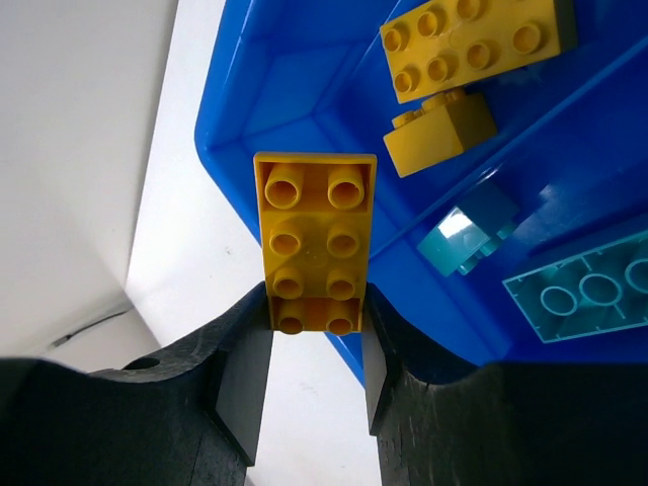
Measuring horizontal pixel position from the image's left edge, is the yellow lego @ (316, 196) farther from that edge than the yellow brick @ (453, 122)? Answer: No.
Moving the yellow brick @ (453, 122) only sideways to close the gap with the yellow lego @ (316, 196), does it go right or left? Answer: Left.
